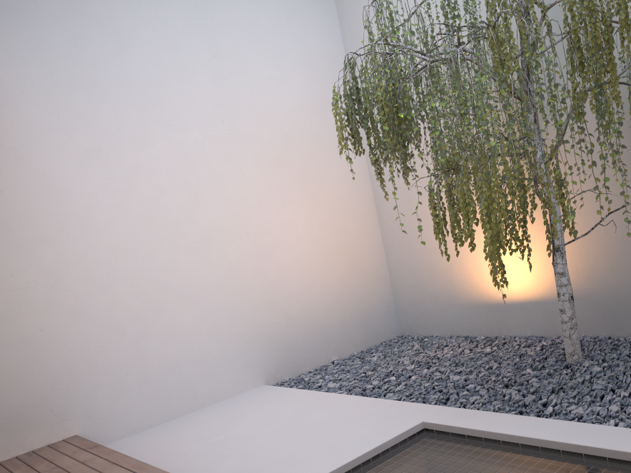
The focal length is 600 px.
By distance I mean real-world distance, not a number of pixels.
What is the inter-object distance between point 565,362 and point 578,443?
4.41 feet

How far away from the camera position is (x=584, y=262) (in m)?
4.00

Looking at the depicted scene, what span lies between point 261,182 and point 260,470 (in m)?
2.68

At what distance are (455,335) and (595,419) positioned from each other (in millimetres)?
2628

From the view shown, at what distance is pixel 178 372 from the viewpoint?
470 centimetres

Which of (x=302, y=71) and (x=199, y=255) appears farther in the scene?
(x=302, y=71)

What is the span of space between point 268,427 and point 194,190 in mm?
1980

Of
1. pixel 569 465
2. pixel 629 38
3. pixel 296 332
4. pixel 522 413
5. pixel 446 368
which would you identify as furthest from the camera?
pixel 296 332

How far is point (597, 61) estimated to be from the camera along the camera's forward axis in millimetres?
2689

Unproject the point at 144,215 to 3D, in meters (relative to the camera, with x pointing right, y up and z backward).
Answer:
(-1.16, 0.13, -4.72)

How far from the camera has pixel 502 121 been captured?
409cm

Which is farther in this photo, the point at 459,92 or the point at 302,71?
the point at 302,71

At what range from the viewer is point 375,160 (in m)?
3.50

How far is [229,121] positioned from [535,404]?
131 inches

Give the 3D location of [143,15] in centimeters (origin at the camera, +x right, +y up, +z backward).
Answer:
(-120, 155, -489)

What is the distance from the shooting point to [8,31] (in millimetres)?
4437

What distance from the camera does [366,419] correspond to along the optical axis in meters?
3.45

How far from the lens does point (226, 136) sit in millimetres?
5118

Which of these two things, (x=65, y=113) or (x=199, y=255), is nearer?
(x=65, y=113)

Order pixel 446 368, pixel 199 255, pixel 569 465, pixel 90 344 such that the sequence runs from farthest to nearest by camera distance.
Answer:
pixel 199 255
pixel 90 344
pixel 446 368
pixel 569 465

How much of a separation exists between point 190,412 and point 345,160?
250cm

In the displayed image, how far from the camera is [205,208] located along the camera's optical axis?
16.3 feet

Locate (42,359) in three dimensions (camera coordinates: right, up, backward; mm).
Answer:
(-1647, -788, -4279)
